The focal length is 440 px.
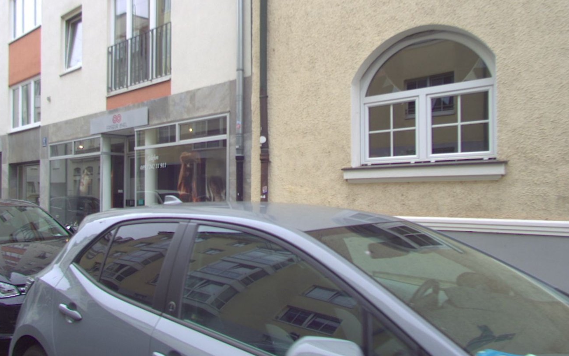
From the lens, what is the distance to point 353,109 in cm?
593

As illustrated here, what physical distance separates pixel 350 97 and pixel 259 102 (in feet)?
5.06

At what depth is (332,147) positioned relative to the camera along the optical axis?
605 cm

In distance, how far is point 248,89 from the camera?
7013 millimetres

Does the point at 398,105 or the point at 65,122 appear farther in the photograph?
the point at 65,122

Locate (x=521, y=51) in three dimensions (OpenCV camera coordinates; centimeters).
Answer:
(244, -127, 482)

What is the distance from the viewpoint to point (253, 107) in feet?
22.8

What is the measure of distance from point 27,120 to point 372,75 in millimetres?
11914

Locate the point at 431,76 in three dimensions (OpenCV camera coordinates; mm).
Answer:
(3095, -2097, 9677)

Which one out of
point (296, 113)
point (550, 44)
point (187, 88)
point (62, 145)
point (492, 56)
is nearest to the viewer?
point (550, 44)

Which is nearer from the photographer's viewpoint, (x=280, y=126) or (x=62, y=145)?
(x=280, y=126)

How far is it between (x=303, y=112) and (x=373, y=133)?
3.42ft

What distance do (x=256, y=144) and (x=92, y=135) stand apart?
493cm

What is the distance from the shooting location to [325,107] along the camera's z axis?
6.14 meters

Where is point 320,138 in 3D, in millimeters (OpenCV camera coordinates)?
(490, -535, 6175)

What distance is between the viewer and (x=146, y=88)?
8600 millimetres

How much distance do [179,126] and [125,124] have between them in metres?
1.65

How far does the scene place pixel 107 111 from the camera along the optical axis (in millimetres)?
9430

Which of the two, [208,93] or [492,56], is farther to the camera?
[208,93]

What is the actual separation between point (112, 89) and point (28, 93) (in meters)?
5.98

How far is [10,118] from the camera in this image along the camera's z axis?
1277cm

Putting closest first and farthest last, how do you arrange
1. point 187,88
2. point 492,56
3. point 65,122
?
point 492,56, point 187,88, point 65,122

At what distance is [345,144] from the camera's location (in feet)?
19.5
